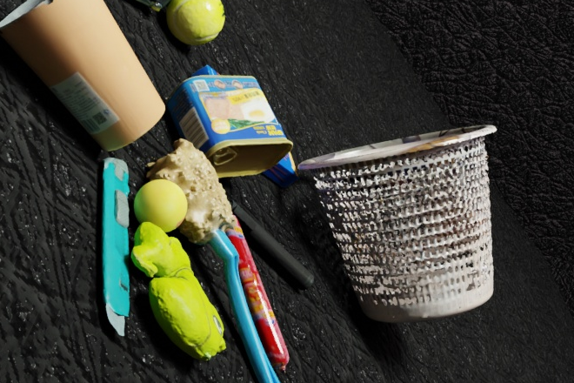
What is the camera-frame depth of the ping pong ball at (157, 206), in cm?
60.0
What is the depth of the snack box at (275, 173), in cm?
89.2
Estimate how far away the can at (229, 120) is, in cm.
76.4
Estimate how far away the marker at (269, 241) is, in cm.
76.7
